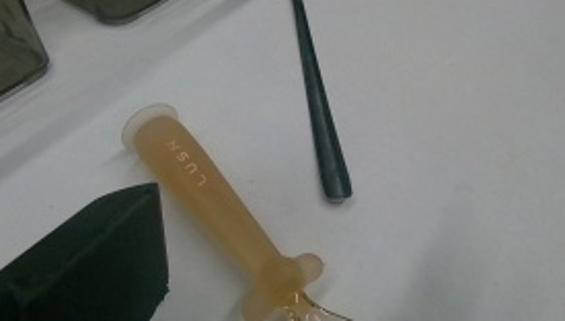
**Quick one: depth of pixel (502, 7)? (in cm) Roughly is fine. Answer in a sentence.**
Its depth is about 25 cm.

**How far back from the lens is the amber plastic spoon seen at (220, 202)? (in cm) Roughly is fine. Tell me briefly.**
About 14 cm.

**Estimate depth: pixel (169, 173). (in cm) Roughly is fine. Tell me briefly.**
Depth: 15 cm.

